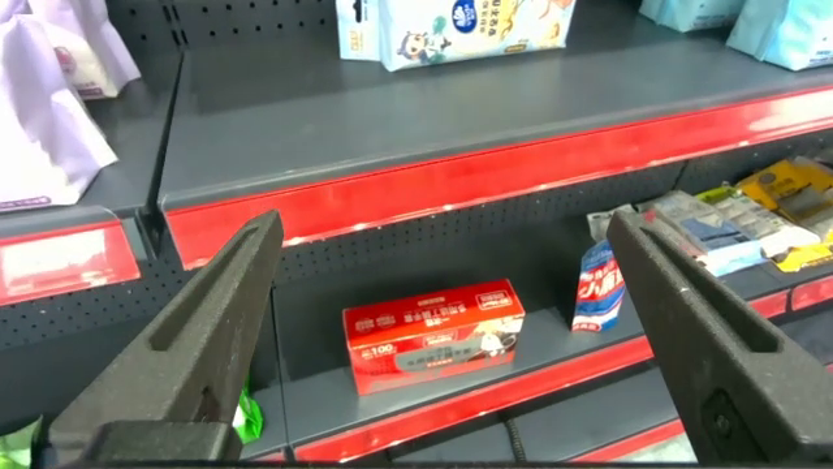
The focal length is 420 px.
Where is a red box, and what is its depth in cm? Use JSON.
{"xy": [434, 335], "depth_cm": 55.8}
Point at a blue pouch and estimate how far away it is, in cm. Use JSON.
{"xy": [599, 284], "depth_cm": 62.7}
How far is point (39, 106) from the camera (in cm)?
26.0
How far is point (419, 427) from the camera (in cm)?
62.7
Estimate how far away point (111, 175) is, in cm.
30.5
